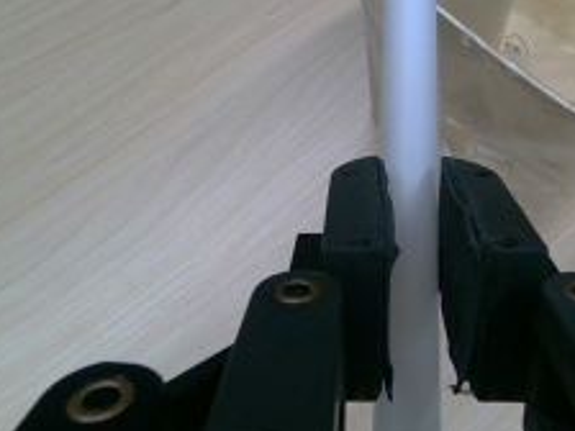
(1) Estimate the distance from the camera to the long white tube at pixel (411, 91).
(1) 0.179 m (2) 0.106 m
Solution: 2
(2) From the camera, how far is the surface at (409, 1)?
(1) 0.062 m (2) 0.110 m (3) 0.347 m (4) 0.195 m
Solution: 2
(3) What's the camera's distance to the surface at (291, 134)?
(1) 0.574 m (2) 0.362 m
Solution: 2
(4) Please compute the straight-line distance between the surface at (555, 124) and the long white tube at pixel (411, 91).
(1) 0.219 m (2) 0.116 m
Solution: 2
